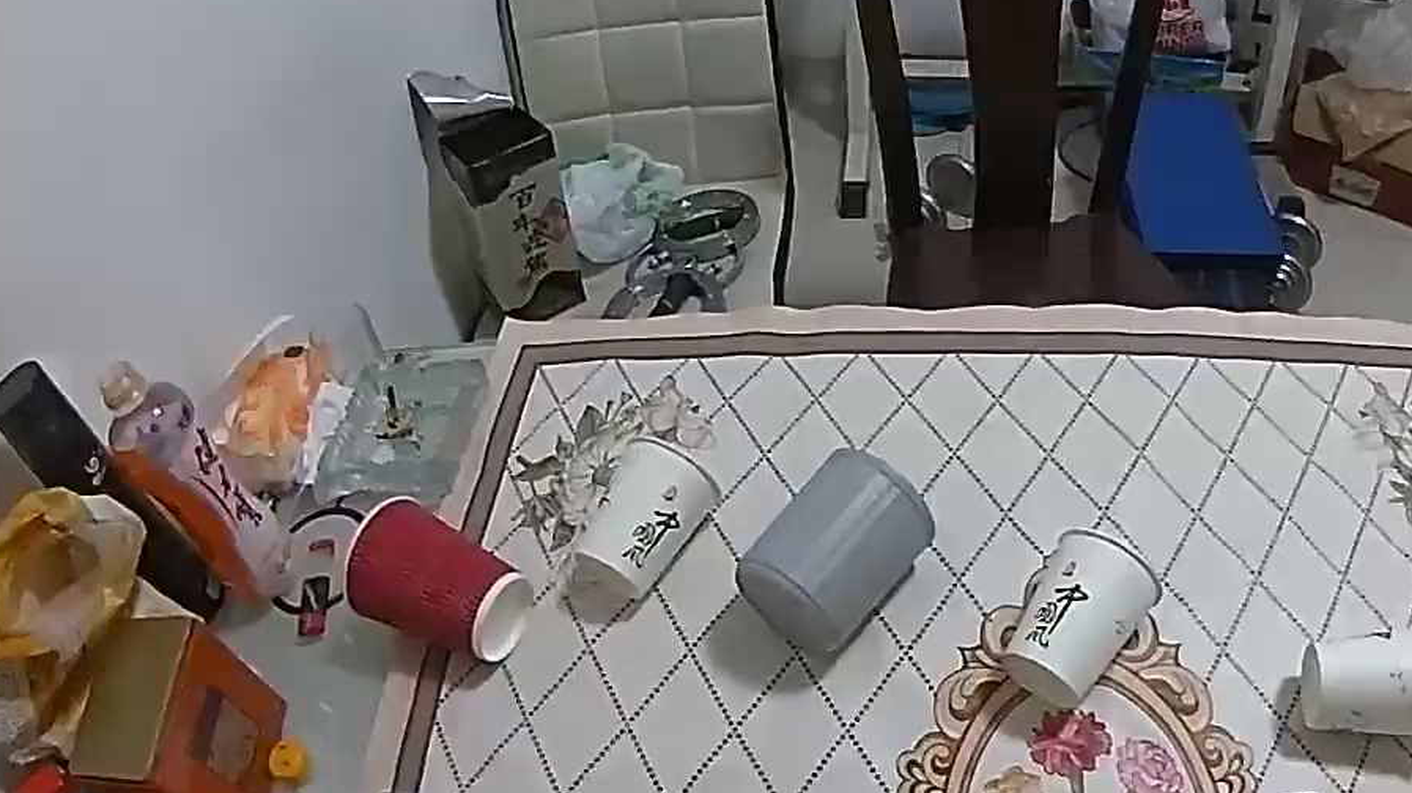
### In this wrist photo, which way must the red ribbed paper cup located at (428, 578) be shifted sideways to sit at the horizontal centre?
right

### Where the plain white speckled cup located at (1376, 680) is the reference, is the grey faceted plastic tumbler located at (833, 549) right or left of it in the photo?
left

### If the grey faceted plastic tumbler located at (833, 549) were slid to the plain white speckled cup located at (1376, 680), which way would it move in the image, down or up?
down

